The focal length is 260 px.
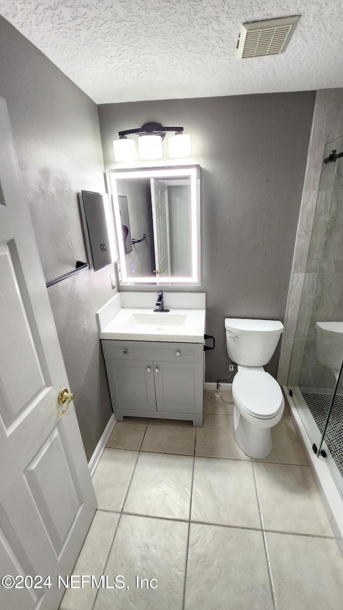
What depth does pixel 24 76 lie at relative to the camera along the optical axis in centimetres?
104

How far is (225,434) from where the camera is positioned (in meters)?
1.93

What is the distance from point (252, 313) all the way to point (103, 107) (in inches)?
70.6

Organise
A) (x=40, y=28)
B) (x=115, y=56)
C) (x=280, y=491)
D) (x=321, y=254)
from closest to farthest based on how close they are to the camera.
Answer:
(x=40, y=28), (x=115, y=56), (x=280, y=491), (x=321, y=254)

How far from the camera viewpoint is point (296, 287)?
198cm

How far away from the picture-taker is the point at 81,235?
1.53 m

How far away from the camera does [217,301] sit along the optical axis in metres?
2.10

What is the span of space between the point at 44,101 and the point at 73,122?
270 millimetres

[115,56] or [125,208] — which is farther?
[125,208]

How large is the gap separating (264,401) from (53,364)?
126 centimetres

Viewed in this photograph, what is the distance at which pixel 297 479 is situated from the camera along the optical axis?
1602 millimetres

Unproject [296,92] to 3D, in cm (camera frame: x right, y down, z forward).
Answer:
(76, -129, 159)

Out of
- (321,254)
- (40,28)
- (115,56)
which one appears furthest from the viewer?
(321,254)

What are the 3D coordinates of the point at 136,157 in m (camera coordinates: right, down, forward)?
(-0.24, -1.03, 1.83)

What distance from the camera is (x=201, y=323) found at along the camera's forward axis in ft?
6.18

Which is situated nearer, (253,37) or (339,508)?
(253,37)

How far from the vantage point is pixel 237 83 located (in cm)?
148

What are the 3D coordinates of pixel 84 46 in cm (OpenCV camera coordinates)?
(-37, -111, 112)

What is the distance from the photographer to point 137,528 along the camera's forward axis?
141 centimetres

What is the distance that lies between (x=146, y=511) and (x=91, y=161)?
2119 millimetres

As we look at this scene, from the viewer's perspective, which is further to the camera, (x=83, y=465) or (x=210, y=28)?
(x=83, y=465)

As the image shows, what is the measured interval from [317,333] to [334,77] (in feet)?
5.13

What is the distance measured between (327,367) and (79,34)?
2.28 m
